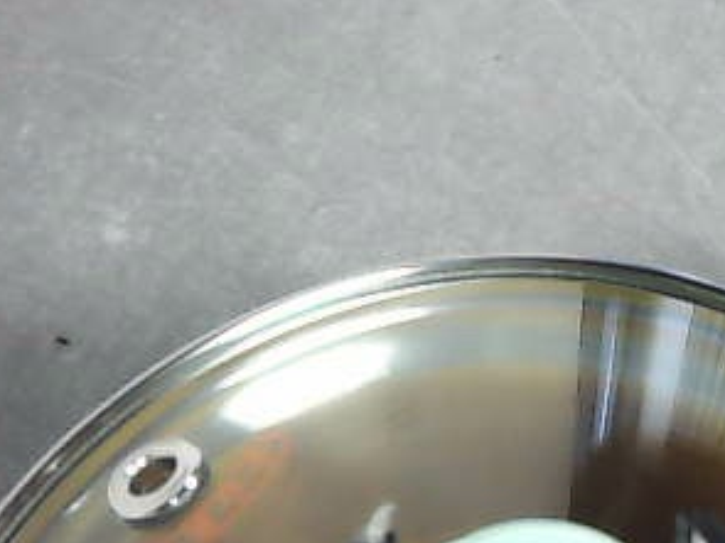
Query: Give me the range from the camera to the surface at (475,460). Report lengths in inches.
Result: 6.6 in
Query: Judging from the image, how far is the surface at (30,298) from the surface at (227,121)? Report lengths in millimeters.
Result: 84 mm
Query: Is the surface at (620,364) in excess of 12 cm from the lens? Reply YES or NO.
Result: YES
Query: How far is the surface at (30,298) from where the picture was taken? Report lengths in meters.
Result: 0.354 m
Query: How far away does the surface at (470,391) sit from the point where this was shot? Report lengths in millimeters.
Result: 170 mm
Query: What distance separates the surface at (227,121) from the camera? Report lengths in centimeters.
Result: 38.4 cm
